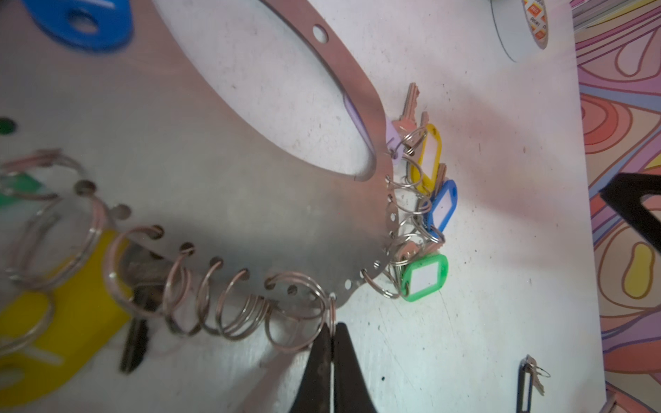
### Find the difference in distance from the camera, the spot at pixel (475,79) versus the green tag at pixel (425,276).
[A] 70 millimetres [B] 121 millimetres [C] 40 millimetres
A

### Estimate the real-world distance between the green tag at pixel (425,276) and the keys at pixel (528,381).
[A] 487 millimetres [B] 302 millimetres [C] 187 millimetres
C

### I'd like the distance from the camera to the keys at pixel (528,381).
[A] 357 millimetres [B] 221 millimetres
B

